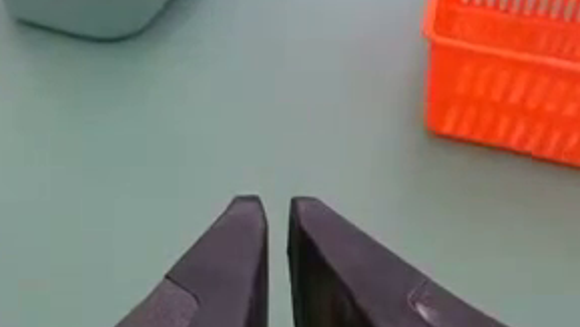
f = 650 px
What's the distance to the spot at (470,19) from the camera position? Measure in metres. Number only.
0.397
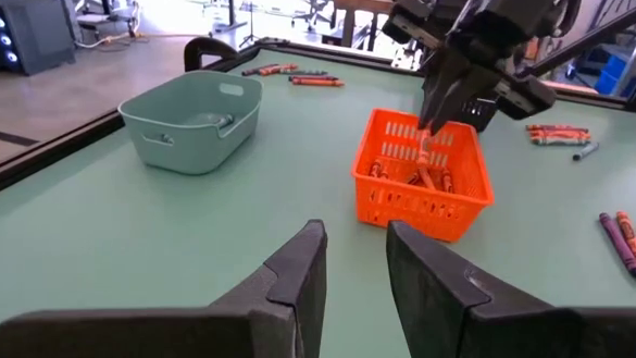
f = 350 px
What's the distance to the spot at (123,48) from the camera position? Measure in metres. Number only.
3.239
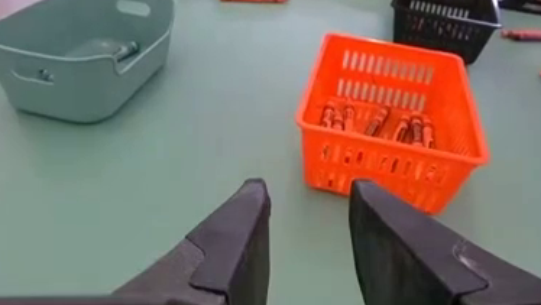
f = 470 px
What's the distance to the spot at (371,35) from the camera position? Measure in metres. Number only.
0.598
